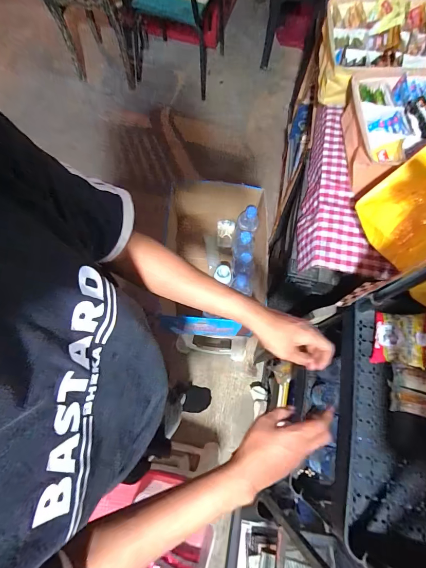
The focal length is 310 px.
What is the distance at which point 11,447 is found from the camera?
22.0 cm

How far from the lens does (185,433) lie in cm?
127.3

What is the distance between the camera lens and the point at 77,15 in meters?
1.53

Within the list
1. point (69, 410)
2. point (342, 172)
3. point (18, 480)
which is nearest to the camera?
point (18, 480)

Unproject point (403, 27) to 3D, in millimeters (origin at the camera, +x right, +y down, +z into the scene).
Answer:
(491, -664, 776)

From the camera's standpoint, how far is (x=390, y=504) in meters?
0.52

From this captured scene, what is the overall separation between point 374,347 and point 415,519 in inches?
10.90

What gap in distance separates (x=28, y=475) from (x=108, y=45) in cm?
204.6

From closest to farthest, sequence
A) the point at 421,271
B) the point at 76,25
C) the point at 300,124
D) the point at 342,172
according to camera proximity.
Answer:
the point at 421,271 < the point at 342,172 < the point at 300,124 < the point at 76,25

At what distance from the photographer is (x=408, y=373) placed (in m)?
0.56

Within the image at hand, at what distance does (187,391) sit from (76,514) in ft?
3.68

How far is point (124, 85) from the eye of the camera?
68.57 inches

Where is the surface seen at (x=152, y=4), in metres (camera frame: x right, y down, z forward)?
(-0.276, -1.269, 1.358)

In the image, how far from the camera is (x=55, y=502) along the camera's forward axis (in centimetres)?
26.4

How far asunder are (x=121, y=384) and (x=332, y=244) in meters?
0.52

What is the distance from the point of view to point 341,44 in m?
0.79

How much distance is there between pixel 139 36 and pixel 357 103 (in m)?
1.54

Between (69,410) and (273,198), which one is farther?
(273,198)

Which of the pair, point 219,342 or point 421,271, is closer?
point 421,271

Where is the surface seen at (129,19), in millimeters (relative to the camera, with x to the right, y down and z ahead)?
(-449, -1418, 1602)

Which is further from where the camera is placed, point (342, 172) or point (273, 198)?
point (273, 198)

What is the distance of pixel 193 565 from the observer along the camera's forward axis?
0.78 m

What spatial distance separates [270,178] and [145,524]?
167.6cm
